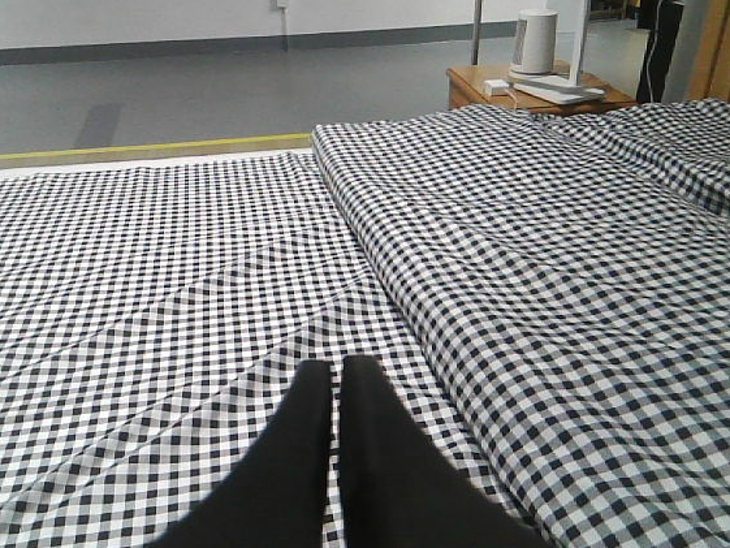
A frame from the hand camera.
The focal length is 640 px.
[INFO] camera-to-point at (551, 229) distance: 0.95 meters
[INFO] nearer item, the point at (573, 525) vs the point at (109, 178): the point at (573, 525)
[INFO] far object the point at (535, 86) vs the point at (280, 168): the point at (535, 86)
